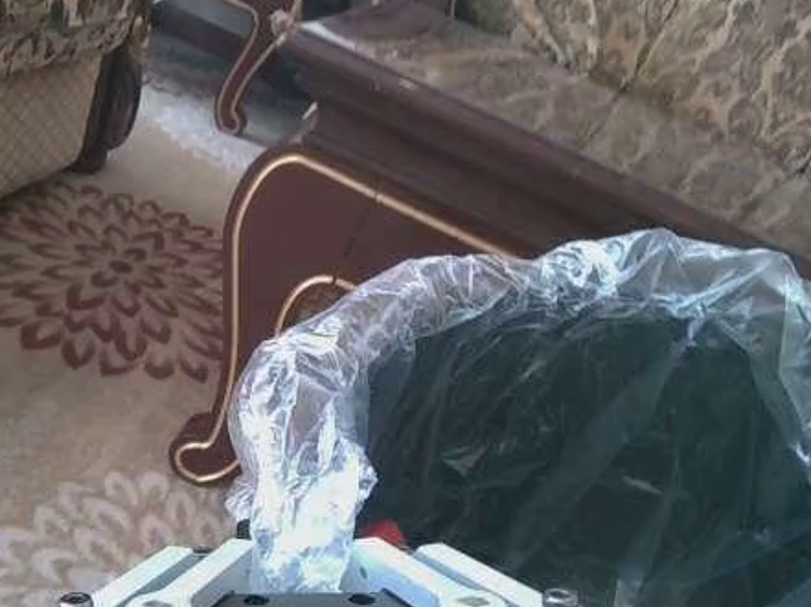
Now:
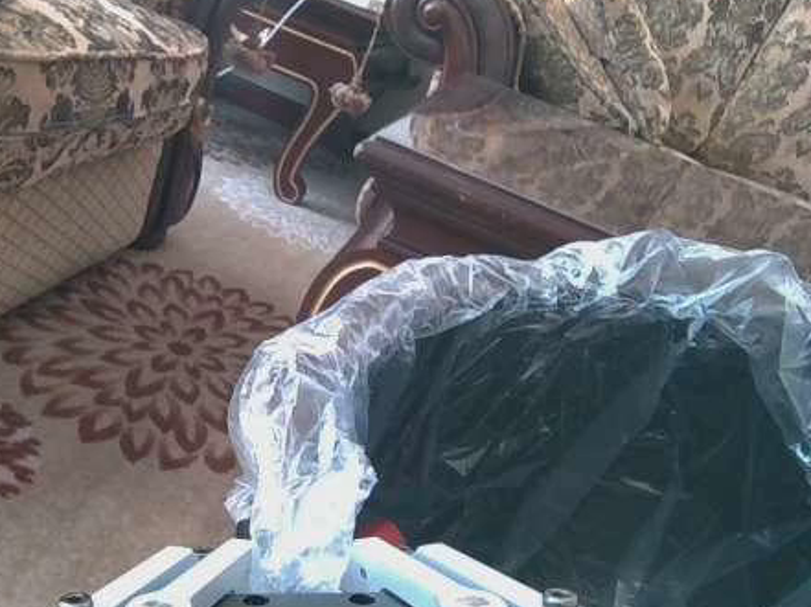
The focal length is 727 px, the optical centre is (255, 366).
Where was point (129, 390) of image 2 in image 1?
[70, 304]
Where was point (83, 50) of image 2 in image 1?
out of view
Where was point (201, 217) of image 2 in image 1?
[141, 145]
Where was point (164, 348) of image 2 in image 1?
[105, 266]
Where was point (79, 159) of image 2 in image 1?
[15, 65]
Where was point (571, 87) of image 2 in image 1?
[504, 19]
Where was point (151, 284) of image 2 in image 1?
[91, 206]
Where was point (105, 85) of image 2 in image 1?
out of view
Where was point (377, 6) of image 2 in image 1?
out of view
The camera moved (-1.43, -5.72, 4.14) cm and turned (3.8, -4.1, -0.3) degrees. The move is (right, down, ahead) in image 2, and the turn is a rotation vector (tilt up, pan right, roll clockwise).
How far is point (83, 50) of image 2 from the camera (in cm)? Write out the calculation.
Match in image 1: out of view, so can't triangulate
Depth ≈ 77.4 cm
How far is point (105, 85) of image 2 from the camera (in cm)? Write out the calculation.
Match in image 1: out of view, so can't triangulate
Depth ≈ 82.4 cm
